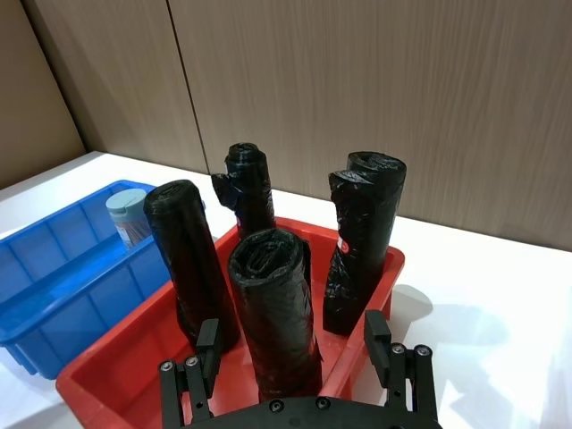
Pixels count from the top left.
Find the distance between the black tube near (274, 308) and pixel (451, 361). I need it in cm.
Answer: Around 21 cm, point to point.
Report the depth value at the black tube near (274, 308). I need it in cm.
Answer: Looks like 18 cm.
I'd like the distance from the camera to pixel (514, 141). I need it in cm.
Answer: It's 37 cm away.
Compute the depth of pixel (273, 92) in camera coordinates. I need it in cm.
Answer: Close to 50 cm.
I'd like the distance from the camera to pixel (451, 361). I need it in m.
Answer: Somewhere near 0.30 m.
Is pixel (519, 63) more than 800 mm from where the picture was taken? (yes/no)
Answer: No
